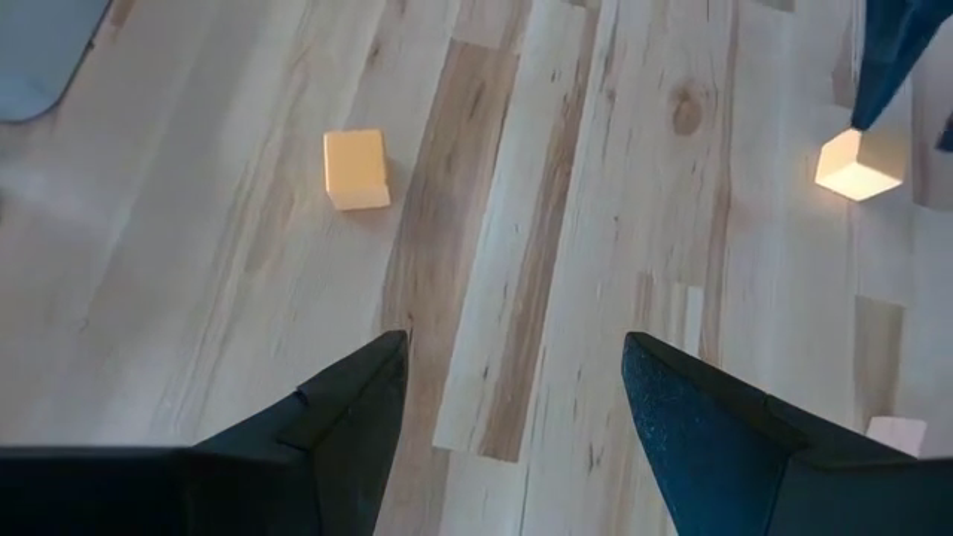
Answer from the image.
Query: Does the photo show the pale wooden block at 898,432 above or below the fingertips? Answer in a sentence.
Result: In the photo, the pale wooden block at 898,432 is below the fingertips.
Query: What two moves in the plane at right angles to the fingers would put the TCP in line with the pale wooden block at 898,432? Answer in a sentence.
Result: Slide 20.3 cm right and 10.5 cm down.
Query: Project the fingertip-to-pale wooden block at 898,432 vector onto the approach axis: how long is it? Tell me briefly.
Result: About 10.5 cm along the axis.
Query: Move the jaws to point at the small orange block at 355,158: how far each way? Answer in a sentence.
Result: Adjust 7.1 cm left and 2.8 cm up.
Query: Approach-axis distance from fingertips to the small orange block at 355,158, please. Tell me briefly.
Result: About 14.1 cm, forward only.
